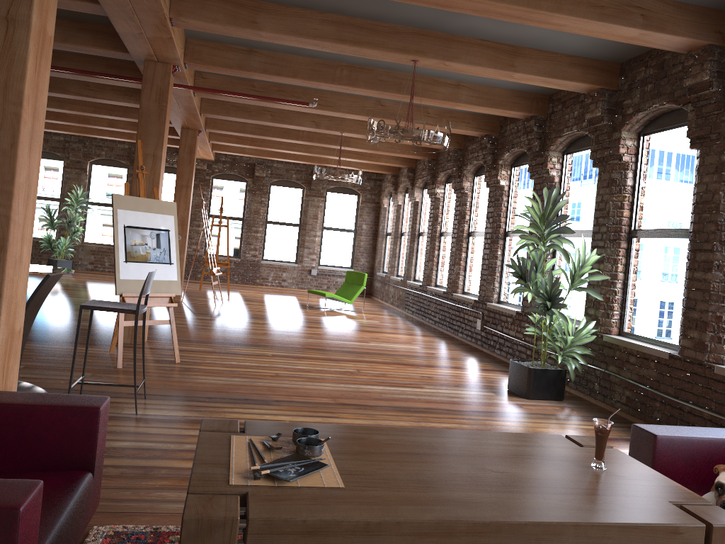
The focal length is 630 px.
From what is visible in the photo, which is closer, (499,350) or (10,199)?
(10,199)

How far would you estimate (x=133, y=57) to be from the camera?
266 inches

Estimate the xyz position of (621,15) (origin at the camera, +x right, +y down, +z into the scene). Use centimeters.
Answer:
(192, -169, 465)

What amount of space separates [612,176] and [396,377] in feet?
9.79

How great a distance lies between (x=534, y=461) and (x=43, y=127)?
251 cm

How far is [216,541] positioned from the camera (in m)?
1.66

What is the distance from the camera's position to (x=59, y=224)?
576 inches

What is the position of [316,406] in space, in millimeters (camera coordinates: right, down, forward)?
(-365, 1304, 5011)

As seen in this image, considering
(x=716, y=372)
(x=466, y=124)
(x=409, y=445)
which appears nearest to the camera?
(x=409, y=445)

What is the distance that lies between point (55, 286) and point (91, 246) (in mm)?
3916

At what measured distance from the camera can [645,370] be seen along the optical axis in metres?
5.50

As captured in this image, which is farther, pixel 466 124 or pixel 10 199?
pixel 466 124

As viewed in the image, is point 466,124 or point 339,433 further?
point 466,124

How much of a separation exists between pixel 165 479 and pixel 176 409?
1.32 m

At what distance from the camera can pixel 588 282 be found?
21.4 ft

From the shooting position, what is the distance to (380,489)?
77.5 inches

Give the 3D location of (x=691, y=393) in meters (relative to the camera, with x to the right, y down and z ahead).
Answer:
(2.59, 1.18, 4.93)

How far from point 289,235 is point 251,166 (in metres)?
2.02

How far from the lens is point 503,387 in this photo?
6492 millimetres

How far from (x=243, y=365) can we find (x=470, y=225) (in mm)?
5348

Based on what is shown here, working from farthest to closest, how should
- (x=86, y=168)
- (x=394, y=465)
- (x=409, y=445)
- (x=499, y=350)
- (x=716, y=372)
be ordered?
(x=86, y=168), (x=499, y=350), (x=716, y=372), (x=409, y=445), (x=394, y=465)

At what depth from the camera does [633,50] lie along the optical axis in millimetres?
5879

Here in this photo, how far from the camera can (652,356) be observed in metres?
5.42
